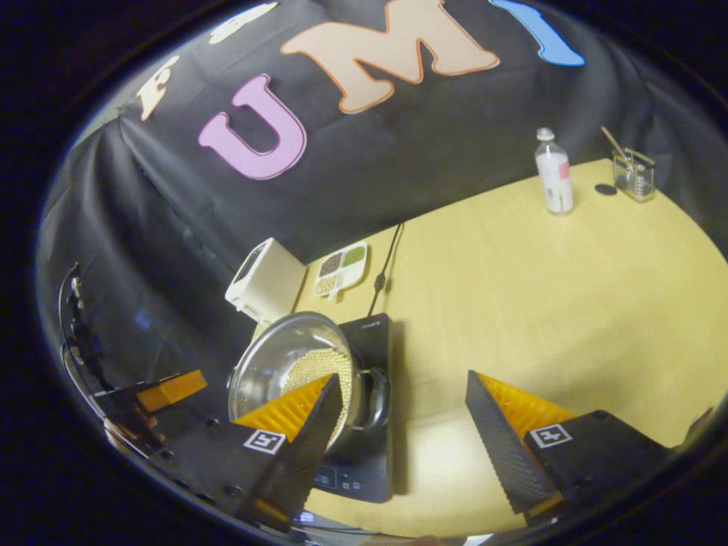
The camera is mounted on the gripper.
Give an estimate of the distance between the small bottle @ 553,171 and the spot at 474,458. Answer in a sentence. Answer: It's about 18.2 in.
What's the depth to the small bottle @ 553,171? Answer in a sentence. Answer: It's roughly 10.4 in from the lens.
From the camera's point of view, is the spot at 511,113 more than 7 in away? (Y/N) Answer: Y.
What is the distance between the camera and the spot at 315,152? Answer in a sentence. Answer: The spot at 315,152 sits about 20.4 in away.
